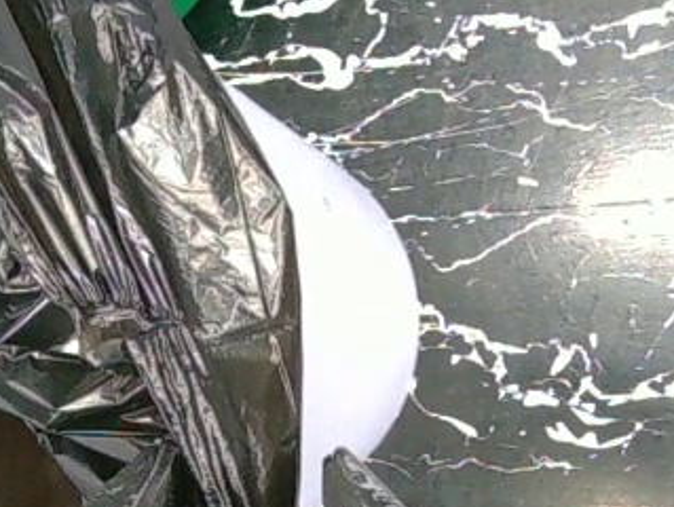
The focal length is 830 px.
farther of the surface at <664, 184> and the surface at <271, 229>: The surface at <664, 184>
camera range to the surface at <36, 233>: 128 millimetres
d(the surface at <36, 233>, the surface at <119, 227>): 13 millimetres
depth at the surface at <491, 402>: 392 millimetres
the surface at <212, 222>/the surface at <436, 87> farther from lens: The surface at <436, 87>
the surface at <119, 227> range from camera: 132 millimetres
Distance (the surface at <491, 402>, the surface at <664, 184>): 121 millimetres
